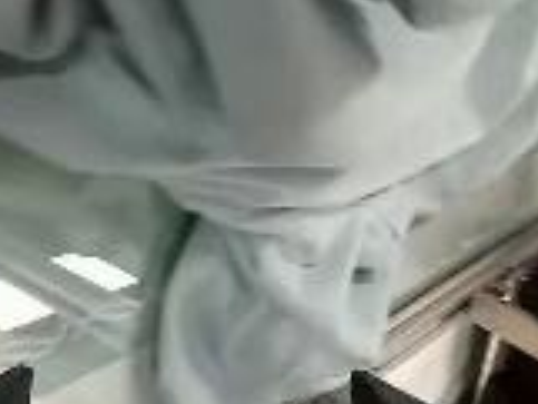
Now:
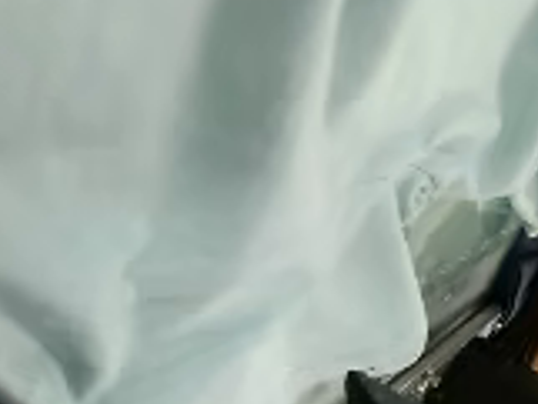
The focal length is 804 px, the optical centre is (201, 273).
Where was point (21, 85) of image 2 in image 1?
out of view
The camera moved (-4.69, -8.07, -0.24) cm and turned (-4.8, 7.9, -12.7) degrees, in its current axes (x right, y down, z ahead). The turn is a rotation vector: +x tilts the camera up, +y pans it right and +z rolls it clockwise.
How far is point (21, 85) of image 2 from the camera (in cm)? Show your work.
In image 1: out of view, so can't triangulate
Depth by eye ≈ 12.4 cm
